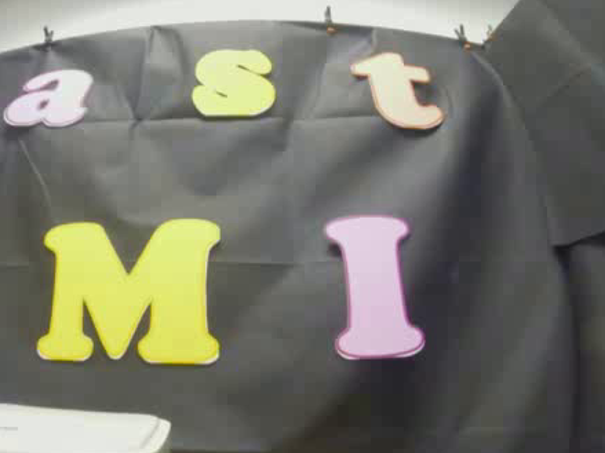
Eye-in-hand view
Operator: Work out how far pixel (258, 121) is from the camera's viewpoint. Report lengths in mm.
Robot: 952 millimeters
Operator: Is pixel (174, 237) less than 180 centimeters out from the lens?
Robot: yes
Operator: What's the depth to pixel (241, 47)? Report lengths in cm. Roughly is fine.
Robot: 107 centimeters
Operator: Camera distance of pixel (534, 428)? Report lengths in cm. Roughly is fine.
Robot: 70 centimeters
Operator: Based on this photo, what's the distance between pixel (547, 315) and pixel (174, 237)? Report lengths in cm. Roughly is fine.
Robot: 77 centimeters
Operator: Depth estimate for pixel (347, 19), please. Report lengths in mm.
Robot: 1132 millimeters
